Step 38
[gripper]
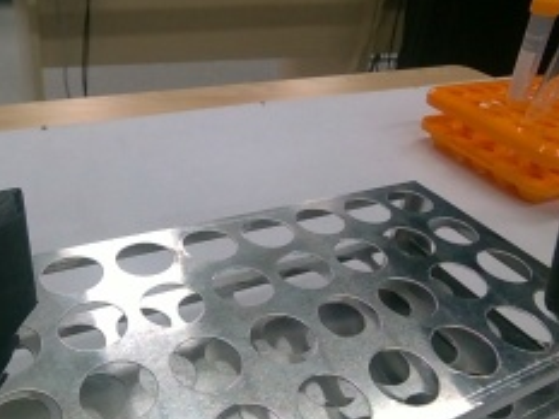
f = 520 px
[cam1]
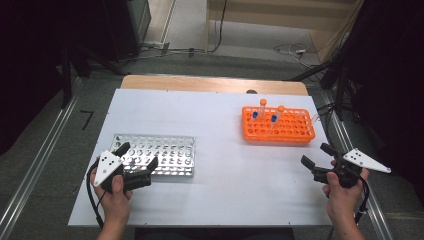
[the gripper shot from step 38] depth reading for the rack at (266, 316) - 15 centimeters.
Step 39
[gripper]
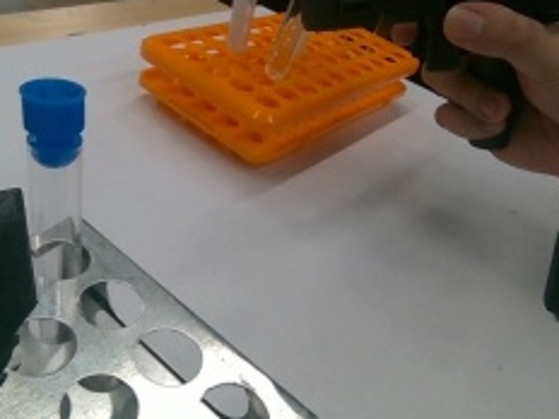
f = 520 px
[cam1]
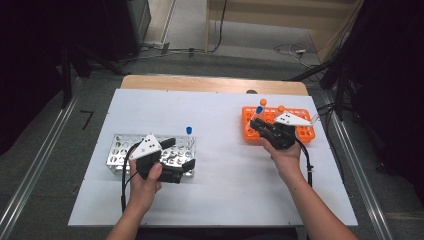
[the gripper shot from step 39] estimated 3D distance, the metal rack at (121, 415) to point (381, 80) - 37 centimeters.
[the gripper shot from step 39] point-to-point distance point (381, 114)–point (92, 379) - 41 centimeters.
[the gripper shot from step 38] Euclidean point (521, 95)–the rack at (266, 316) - 37 centimeters.
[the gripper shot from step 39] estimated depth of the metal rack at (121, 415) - 12 centimeters.
